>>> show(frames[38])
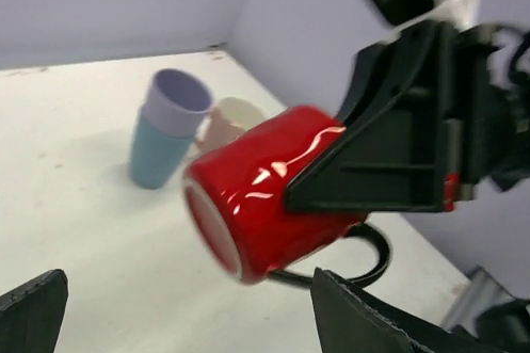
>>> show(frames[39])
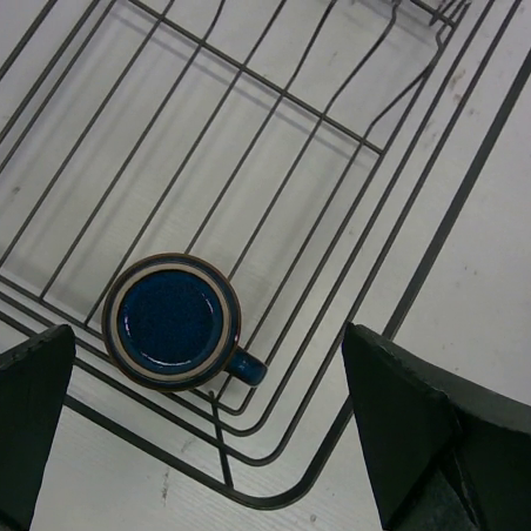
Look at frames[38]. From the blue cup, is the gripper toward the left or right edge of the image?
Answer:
right
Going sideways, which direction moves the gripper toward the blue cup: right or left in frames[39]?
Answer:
left
